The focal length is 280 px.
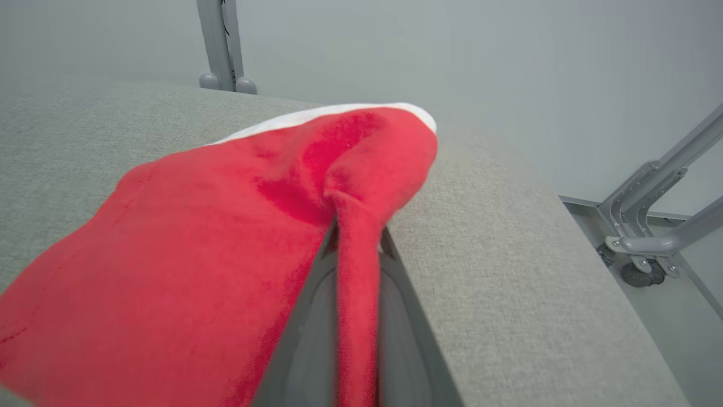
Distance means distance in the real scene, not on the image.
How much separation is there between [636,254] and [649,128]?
286 mm

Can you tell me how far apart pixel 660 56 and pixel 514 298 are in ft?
2.106

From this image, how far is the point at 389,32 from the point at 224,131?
38.6 centimetres

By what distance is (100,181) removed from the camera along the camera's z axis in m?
0.155

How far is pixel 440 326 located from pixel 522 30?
53.6cm

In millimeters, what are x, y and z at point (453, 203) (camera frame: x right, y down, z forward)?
(71, 3, 205)

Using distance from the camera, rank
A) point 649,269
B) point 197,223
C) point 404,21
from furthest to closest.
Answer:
point 649,269 → point 404,21 → point 197,223

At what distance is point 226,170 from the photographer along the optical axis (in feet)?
0.491

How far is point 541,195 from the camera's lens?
9.47 inches

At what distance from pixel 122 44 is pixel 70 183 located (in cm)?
50.1

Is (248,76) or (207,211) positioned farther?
(248,76)

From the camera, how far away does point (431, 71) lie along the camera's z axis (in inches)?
20.45

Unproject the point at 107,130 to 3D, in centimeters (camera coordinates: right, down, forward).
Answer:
(-17.5, -4.8, 18.6)

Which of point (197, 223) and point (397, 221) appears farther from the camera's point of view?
point (397, 221)

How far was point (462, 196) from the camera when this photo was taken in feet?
0.703

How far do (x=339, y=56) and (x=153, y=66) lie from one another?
351 millimetres

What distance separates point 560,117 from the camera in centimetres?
57.2

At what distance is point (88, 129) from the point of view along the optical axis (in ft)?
0.604

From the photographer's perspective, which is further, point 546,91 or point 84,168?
point 546,91

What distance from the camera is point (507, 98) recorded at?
0.551 m

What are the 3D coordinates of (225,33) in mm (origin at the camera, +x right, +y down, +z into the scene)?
(-234, -292, 478)

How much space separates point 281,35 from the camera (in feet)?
1.572

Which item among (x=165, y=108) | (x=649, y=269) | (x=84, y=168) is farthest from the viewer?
(x=649, y=269)
